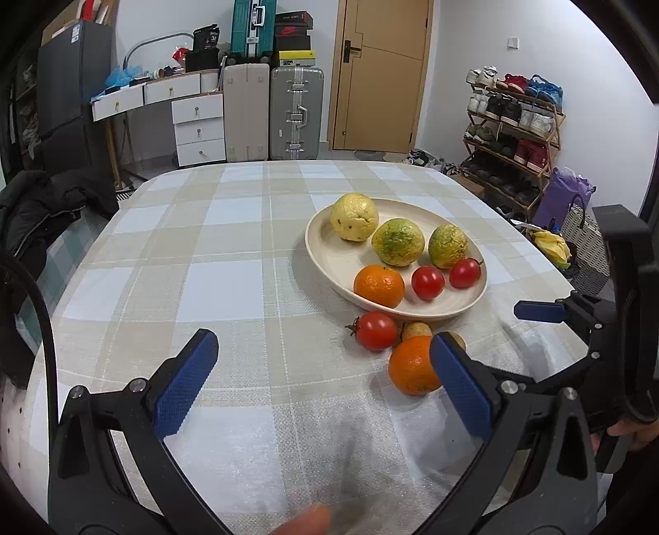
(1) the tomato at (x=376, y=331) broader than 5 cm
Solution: No
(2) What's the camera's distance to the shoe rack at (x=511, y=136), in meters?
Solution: 1.135
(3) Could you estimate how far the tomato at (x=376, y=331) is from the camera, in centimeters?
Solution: 16.7
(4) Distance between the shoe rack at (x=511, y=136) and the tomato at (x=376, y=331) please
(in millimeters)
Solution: 1720
